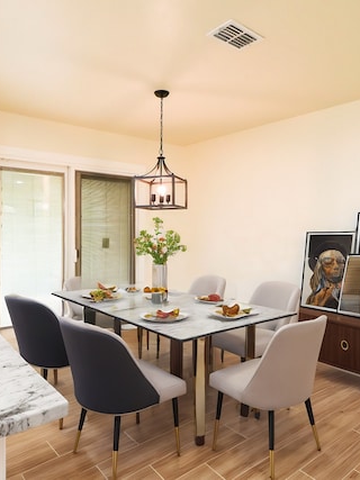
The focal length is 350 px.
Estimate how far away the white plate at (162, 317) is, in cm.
227.9
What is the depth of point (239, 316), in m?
2.380
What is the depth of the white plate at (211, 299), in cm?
288.3
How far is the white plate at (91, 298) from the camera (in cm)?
296.0
